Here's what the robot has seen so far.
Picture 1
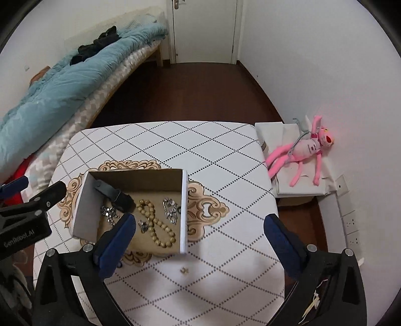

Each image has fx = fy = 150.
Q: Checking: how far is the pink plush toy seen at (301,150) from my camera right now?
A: ~61 cm
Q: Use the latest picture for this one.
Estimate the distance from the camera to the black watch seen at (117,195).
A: ~23 cm
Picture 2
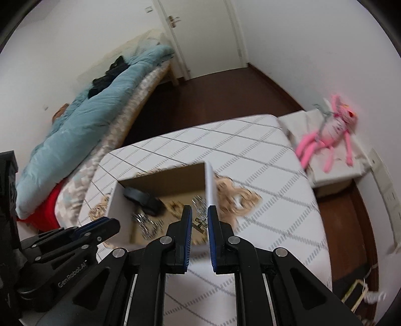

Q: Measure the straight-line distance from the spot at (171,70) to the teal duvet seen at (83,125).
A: ~175 cm
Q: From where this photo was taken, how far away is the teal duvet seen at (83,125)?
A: ~46 cm
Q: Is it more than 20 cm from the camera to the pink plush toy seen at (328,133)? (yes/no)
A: Yes
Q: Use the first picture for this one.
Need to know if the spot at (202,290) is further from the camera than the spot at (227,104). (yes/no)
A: No
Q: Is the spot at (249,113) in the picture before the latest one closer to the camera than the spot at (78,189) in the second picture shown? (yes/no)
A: No
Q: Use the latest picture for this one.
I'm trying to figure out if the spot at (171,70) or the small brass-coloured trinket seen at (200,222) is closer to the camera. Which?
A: The small brass-coloured trinket seen at (200,222)
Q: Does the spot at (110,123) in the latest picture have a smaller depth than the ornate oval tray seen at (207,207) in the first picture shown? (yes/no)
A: No
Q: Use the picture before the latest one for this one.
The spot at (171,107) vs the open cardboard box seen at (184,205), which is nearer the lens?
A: The open cardboard box seen at (184,205)
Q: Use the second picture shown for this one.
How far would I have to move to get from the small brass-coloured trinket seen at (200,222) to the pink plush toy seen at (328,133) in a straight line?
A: ~67 cm
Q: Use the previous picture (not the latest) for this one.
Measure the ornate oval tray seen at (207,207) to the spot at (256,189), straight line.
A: ~10 cm
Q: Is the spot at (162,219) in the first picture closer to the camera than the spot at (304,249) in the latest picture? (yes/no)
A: No
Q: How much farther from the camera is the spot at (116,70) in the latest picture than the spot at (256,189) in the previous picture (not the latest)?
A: 83 cm
